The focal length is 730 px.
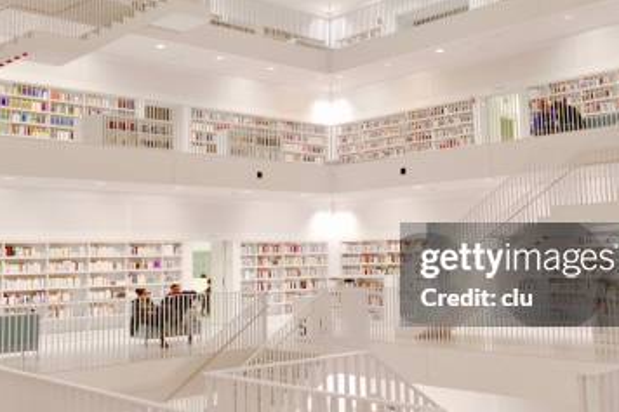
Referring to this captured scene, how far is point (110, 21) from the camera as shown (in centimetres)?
1405

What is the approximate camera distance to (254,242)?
1819cm

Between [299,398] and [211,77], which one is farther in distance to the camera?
[211,77]

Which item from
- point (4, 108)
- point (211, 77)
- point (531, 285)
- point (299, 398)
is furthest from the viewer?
point (211, 77)

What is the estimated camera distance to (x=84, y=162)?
1324cm

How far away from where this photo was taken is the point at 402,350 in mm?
11058

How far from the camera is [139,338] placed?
38.5ft

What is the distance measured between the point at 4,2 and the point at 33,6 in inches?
22.1

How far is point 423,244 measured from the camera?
596 inches

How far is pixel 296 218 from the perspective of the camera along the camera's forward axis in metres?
19.0

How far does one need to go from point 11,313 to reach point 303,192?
790cm

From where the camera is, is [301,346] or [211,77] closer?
[301,346]

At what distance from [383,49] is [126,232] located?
7.06 m

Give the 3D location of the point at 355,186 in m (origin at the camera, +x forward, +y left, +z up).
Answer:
(17.02, -1.07, 0.46)

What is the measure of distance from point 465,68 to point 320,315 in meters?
8.35

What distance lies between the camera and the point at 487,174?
47.0 ft

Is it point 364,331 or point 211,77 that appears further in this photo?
point 211,77

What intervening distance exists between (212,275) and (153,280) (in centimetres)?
204

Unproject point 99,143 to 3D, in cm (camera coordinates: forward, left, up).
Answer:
(1391, 403, 121)

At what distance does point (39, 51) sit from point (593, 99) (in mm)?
10947

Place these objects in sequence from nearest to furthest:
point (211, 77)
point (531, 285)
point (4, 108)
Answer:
1. point (531, 285)
2. point (4, 108)
3. point (211, 77)

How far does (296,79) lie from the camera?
18.7m

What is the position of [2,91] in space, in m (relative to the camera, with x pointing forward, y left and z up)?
(14.14, 6.03, 2.26)
